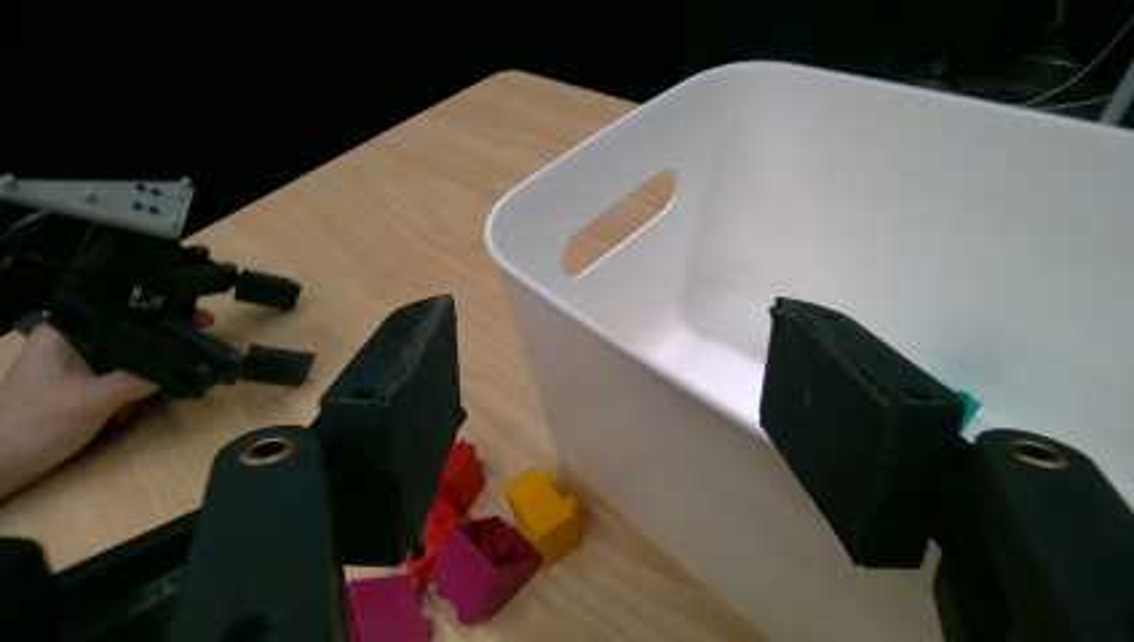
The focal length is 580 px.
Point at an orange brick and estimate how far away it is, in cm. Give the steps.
Pixel: (544, 512)
Opposite edges: (522, 474), (572, 550)
Apparent size = sqrt((572 - 522)^2 + (550 - 474)^2) = 91 px
Real size ≈ 4.2 cm
Depth = focal length * real size / apparent size = 580 * 4.2 / 91 = 26.8 cm
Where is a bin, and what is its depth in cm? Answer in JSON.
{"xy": [854, 172], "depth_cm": 27.3}
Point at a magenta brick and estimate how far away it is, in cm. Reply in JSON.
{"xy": [485, 565], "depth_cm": 24.2}
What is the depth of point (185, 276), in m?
0.364
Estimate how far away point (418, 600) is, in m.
0.256
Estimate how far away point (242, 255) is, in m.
0.488
